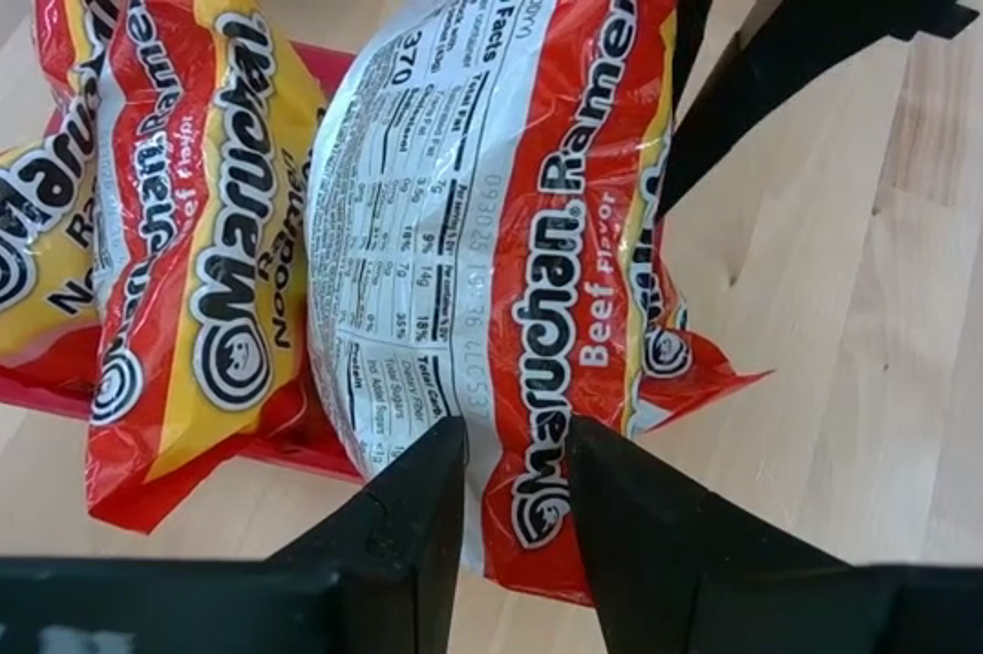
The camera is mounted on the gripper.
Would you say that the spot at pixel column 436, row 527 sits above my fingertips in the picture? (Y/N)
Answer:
N
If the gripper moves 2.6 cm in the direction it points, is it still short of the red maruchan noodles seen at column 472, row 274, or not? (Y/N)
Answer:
N
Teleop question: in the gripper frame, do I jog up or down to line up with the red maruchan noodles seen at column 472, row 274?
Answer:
up
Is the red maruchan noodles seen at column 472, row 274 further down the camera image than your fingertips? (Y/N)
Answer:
N
